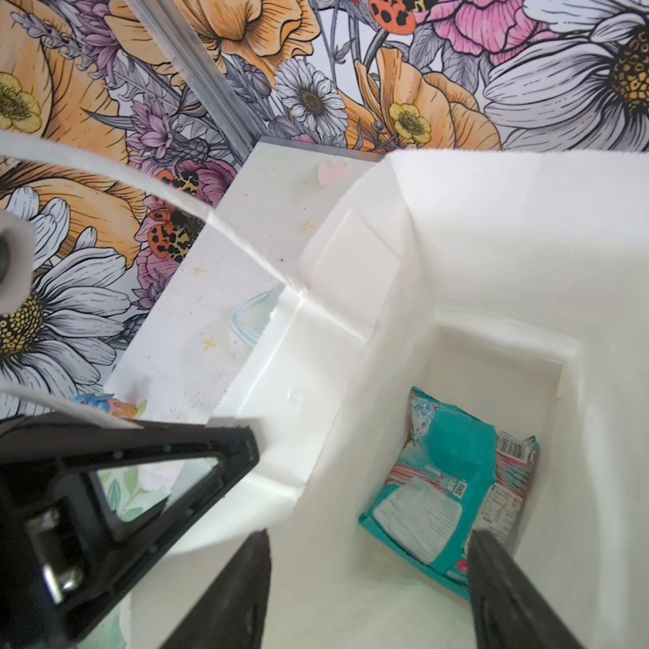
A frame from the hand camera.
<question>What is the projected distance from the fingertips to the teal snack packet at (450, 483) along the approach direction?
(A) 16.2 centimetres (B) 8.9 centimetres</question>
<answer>(A) 16.2 centimetres</answer>
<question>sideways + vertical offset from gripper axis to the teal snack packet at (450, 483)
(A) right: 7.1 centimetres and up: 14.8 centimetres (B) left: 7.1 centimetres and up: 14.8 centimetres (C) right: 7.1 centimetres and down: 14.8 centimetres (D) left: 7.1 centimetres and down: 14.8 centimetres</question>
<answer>(C) right: 7.1 centimetres and down: 14.8 centimetres</answer>
